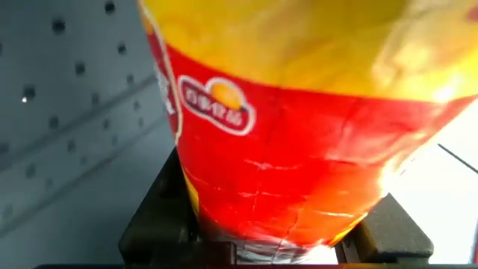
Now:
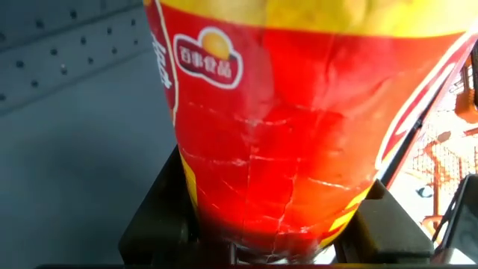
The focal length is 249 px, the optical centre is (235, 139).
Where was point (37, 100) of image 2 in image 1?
[12, 247]
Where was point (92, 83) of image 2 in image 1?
[89, 202]
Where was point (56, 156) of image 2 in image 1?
out of view
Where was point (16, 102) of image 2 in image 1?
out of view
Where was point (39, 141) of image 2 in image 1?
out of view
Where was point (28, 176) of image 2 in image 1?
out of view
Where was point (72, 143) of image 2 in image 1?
out of view
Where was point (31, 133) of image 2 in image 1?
out of view
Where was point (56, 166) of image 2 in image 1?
out of view
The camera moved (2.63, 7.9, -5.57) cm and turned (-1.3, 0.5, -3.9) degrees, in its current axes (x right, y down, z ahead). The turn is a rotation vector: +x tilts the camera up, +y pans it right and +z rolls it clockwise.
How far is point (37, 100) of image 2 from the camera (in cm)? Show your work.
Same point in image 1: (12, 247)
Lens distortion: small
Corrected for the turn = (12, 247) rotated by (1.3, -0.5, 3.9) degrees = (3, 226)
Parallax in y = 226 - 100 = 126 px
Pixels from centre = 226 - 139 = 87 px
Depth = (focal length * move down - pixels from centre * move ahead) / parallax = (249 * 7.9 - 87 * (-5.57)) / 126 = (1967.1 - (-484.59)) / 126 = 2451.69 / 126 = 19.5 cm
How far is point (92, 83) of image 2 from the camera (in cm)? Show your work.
Same point in image 1: (89, 202)
Lens distortion: small
Corrected for the turn = (89, 202) rotated by (1.3, -0.5, 3.9) degrees = (83, 186)
Parallax in y = 186 - 83 = 103 px
Pixels from centre = 186 - 139 = 47 px
Depth = (focal length * move down - pixels from centre * move ahead) / parallax = (249 * 7.9 - 47 * (-5.57)) / 103 = (1967.1 - (-261.79)) / 103 = 2228.89 / 103 = 21.6 cm
